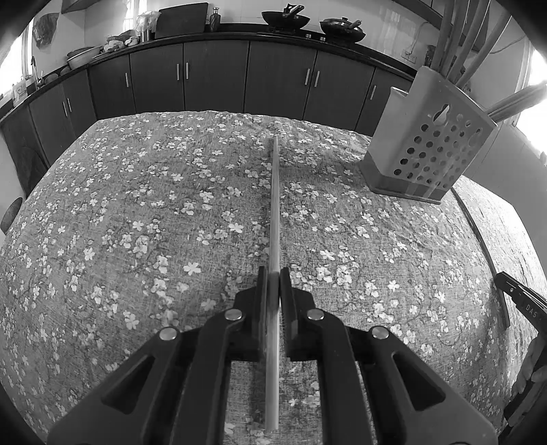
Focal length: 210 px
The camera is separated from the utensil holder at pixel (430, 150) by 6.2 in.
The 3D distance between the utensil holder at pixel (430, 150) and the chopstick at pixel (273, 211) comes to 6.7 in.
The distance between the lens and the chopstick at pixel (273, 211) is 6.3 in.
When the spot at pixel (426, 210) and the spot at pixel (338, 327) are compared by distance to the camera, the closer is the spot at pixel (338, 327).
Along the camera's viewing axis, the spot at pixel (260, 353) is 2.6 in out.
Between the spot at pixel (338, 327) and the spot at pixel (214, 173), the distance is 6.5 in.
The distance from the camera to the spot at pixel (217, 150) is 8.2 in.
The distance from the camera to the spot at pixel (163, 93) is 39.0 in.
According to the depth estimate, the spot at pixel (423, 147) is 6.1 in from the camera.
